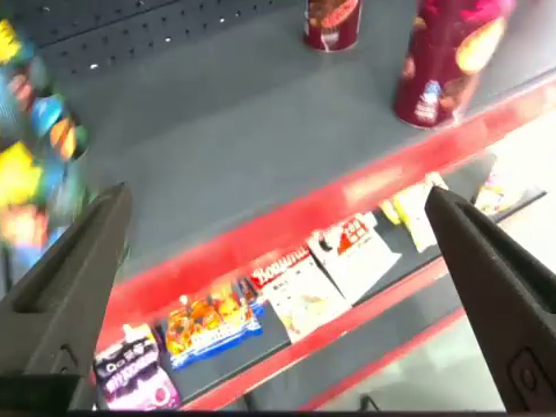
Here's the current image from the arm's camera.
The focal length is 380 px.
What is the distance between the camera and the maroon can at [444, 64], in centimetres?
~32.1 centimetres.
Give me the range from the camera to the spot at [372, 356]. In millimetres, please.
~1027 millimetres.
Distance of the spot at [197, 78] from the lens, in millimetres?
~436 millimetres.
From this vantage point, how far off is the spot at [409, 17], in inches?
~19.1 inches.
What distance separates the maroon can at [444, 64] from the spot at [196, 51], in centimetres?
~29.6 centimetres.
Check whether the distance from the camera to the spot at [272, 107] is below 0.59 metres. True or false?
True.
